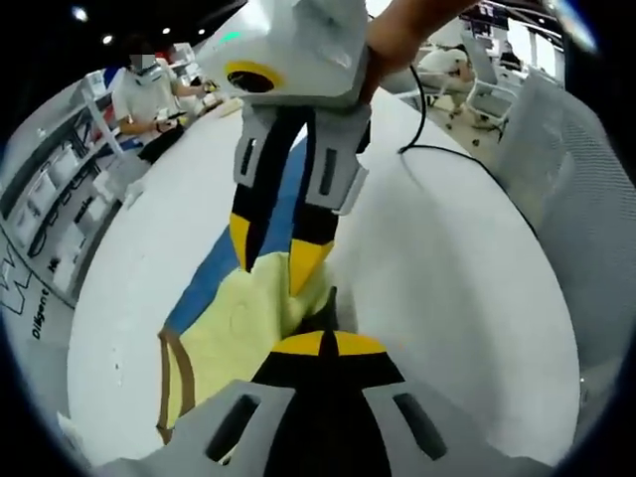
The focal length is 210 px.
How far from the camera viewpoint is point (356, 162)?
0.360 feet

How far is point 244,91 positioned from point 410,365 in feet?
0.661

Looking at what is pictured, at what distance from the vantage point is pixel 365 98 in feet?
0.335

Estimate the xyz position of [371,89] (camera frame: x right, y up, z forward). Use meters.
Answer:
(0.030, 0.091, 0.104)

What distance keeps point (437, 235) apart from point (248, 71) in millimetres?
197

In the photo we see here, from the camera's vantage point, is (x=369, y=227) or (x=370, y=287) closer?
(x=370, y=287)

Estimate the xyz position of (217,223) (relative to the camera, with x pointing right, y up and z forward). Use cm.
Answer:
(-15.5, 2.2, 28.4)

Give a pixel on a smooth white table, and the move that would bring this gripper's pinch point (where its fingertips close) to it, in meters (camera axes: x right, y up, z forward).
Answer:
(447, 288), offset (0.107, 0.008, 0.026)

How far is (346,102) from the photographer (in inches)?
3.75

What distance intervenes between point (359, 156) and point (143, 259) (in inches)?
16.85

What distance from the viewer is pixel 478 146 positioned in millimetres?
1391

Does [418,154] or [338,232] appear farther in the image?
[418,154]

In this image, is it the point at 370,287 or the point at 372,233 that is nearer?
the point at 370,287

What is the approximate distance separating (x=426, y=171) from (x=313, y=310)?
0.215 m

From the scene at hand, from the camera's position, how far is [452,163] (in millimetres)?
235

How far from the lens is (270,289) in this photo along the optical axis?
0.159 m

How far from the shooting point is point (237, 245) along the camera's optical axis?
155 millimetres

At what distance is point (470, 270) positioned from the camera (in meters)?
0.151
